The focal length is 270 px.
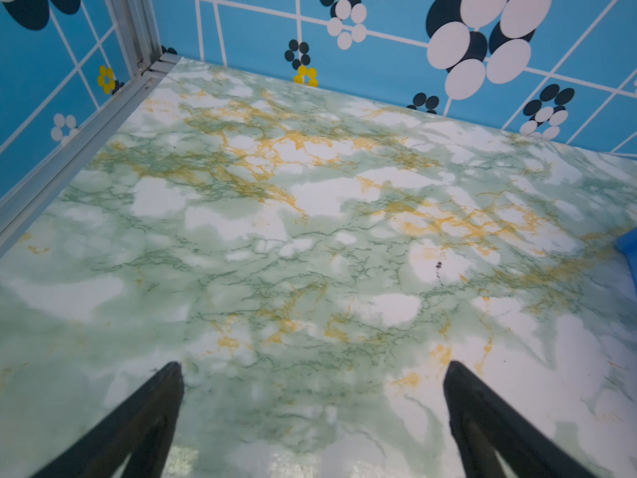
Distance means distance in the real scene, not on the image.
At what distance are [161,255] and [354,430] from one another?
0.565 feet

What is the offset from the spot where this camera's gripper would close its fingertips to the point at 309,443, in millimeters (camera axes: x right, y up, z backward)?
(-1, -63, -62)

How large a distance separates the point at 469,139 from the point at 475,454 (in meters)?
0.385

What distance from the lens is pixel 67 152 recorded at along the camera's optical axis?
28.0 centimetres

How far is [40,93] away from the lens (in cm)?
24.8

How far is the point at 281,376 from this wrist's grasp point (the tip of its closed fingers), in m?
0.087

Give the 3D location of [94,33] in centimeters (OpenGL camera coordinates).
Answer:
(-26.7, 22.8, -29.6)

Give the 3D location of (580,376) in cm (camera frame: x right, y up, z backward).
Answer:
(19.7, -9.7, -21.4)

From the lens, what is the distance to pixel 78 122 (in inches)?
11.75

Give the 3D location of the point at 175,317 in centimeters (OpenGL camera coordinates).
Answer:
(-9.6, -4.9, -17.8)

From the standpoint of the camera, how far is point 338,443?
16.1 centimetres

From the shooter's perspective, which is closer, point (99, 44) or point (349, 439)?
point (349, 439)

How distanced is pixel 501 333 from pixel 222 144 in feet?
0.983

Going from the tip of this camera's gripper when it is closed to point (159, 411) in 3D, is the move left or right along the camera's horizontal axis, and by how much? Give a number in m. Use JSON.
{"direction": "left", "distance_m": 0.046}

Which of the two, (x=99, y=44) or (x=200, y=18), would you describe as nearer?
(x=99, y=44)

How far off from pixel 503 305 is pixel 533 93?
36.5 cm

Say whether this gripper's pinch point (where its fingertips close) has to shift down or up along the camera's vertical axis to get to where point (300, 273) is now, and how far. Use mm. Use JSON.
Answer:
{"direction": "up", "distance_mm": 20}

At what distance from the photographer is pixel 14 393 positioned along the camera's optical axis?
143 millimetres

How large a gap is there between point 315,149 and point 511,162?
0.270 m

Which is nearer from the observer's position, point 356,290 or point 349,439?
point 349,439

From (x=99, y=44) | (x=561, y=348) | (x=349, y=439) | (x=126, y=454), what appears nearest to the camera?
(x=126, y=454)

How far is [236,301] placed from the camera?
0.631 ft

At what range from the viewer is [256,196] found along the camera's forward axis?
246mm

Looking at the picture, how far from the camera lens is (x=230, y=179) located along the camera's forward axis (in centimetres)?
25.1

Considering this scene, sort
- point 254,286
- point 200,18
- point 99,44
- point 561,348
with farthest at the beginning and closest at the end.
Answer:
1. point 200,18
2. point 99,44
3. point 561,348
4. point 254,286

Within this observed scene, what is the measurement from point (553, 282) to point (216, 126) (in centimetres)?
36.8

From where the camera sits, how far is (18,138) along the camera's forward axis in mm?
239
